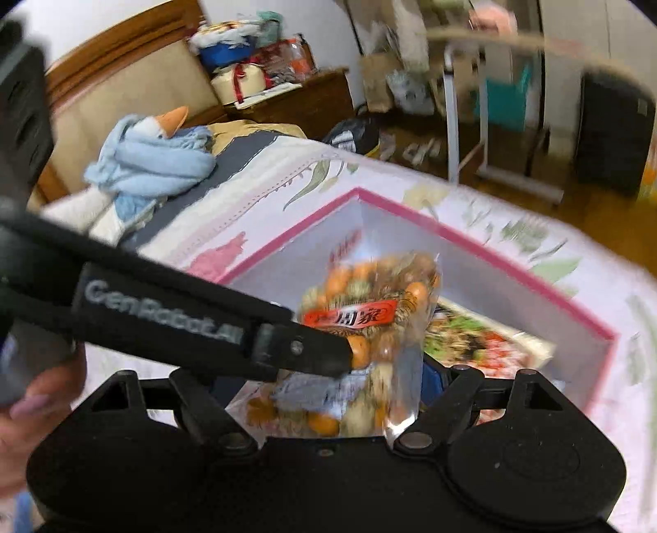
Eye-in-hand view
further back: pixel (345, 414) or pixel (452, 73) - pixel (452, 73)
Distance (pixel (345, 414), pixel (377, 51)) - 178.0 centimetres
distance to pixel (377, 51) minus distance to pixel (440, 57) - 27.5 centimetres
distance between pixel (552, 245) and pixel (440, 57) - 119.7 centimetres
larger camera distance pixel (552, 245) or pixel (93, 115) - pixel (93, 115)
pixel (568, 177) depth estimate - 100.3 centimetres
